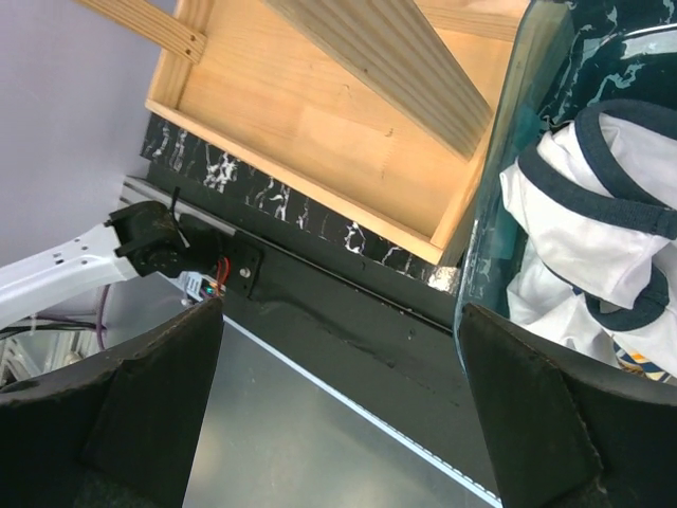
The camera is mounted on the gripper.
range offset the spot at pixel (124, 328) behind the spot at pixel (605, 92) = 0.402 metres
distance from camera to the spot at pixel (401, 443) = 0.437 metres
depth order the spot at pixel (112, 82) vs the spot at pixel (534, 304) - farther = the spot at pixel (112, 82)
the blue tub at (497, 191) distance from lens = 0.327 metres
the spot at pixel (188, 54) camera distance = 0.661 metres
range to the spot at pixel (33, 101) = 0.638 metres
